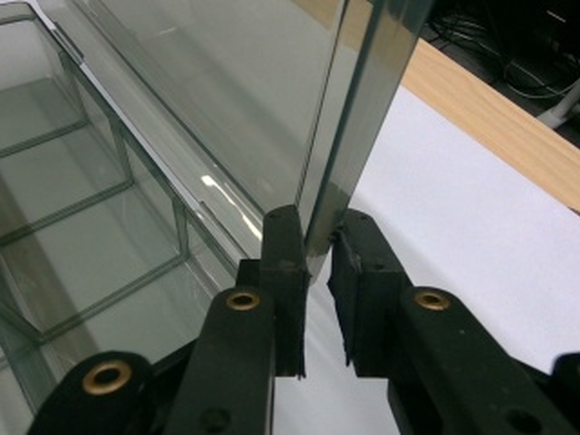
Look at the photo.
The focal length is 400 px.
How much distance separates the camera from the spot at x=481, y=77?
Options: 1.395 metres | 2.842 metres
1.395 metres
Give me the depth of the spot at x=519, y=316.
Options: 0.495 metres | 0.297 metres | 0.178 metres
0.178 metres
How far away does the spot at x=564, y=58 sit from the point where this was shot?
Options: 1.499 metres | 2.616 metres | 0.859 metres | 4.564 metres
1.499 metres
From this vantage point, how far off is the spot at x=4, y=125?
Options: 0.194 metres | 0.407 metres | 0.853 metres
0.194 metres
how far away is the spot at x=504, y=44 from the camera in this shot
Options: 1.011 metres | 1.449 metres
1.449 metres
